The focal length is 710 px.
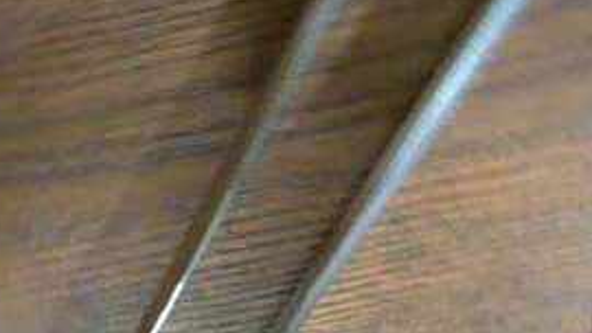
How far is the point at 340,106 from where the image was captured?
0.466ft

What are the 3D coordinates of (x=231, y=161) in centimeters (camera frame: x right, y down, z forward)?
(-1.3, -0.1, 14.6)

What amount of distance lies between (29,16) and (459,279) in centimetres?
10.3

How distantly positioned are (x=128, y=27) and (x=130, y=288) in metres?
0.054

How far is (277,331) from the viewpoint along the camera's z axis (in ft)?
0.491

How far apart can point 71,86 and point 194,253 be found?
0.140 feet

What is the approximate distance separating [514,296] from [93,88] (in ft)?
0.314

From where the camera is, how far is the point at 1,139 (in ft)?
0.494

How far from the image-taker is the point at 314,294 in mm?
148

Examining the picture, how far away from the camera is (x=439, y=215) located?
0.143 meters

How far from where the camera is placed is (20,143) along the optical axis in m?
0.150

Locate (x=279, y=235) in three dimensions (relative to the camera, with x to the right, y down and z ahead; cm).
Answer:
(-0.3, 1.4, 14.7)

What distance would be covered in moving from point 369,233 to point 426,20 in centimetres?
4.4

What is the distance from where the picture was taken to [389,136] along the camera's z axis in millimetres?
142

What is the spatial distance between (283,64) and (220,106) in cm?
1.5

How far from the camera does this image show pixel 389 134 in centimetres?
14.2

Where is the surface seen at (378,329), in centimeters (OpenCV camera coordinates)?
(1.7, 3.4, 14.8)

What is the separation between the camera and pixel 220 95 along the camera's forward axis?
144 millimetres
